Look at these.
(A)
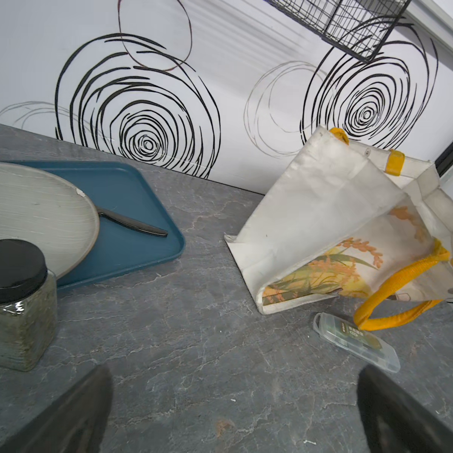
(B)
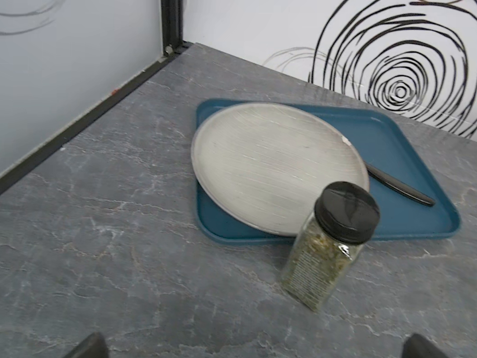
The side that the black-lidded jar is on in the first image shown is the left.
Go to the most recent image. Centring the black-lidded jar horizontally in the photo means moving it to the left.
